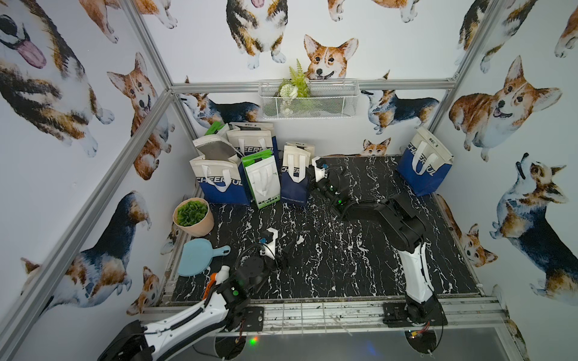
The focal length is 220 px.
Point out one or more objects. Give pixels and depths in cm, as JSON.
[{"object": "back left blue bag", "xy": [221, 174], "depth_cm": 88.2}, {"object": "back right blue bag", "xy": [426, 163], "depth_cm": 97.6}, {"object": "front blue white bag", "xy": [247, 139], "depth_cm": 99.1}, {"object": "aluminium front rail", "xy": [282, 316], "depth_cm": 76.2}, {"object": "potted green plant", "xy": [194, 216], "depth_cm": 89.5}, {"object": "white wire basket", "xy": [328, 99], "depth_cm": 86.0}]
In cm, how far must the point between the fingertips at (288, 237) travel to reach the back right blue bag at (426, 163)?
67.3
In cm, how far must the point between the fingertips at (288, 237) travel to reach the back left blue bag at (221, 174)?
36.1
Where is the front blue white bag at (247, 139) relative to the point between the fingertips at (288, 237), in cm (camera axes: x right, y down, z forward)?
-19.1, -38.2, 19.5
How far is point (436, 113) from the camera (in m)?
1.062
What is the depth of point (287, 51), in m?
0.862
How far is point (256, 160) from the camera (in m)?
0.860
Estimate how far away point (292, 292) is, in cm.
80.9
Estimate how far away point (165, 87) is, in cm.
91.1
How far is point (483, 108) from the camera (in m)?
0.845
